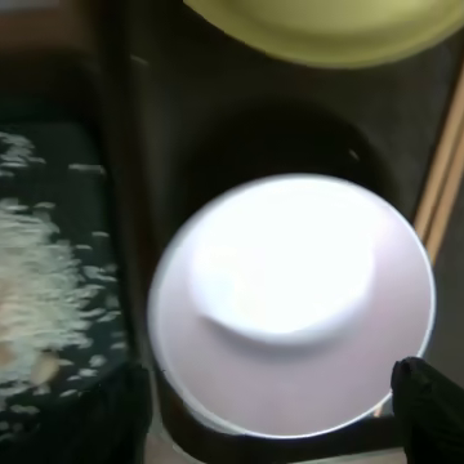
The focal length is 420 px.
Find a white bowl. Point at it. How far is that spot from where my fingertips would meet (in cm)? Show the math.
Where the fingertips would meet: pixel (264, 381), depth ≈ 9.5 cm
White bowl: pixel (293, 302), depth ≈ 22.3 cm
Ahead = object depth - fingertip depth = 22.3 - 9.5 = 12.8 cm
Right of the fingertips ≈ 1.4 cm
Down from the fingertips ≈ 0.3 cm
Straight-line distance = √(ahead² + right² + down²) = √(12.8² + 1.4² + 0.3²) = 12.9 cm
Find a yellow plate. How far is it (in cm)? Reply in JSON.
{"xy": [315, 32], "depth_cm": 19.0}
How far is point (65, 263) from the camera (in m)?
0.205
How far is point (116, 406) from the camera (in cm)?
7.6
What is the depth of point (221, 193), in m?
0.206
